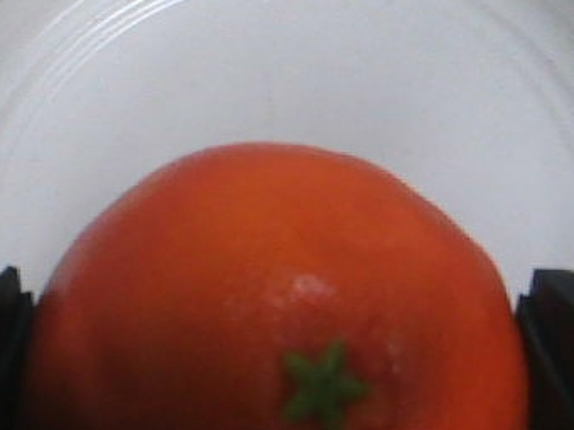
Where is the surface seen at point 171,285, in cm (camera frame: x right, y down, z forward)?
(-1.3, 0.8, 9.1)

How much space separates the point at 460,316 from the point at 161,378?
0.035 m

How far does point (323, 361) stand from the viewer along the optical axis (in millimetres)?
87

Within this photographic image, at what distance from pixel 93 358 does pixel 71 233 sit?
12.7 cm

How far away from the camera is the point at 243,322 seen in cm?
8.8

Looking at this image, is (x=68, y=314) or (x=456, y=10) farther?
(x=456, y=10)

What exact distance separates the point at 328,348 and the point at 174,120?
0.147 meters

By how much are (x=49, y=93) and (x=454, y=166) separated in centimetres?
11.1

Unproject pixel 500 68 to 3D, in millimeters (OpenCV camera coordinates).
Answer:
(58, -40, 222)

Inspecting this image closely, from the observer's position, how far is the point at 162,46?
0.231 m

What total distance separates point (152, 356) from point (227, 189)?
2.1cm

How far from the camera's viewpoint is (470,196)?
213 mm

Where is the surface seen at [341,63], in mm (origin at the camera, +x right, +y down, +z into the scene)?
(15, -42, 228)

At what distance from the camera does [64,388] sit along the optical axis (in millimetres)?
96

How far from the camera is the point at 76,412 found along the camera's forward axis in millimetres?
94

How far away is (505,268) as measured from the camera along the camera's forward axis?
0.207 meters

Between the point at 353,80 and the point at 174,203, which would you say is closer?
the point at 174,203

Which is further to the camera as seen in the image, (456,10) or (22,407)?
(456,10)

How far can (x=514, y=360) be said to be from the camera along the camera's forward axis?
0.106 meters

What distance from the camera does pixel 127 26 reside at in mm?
230
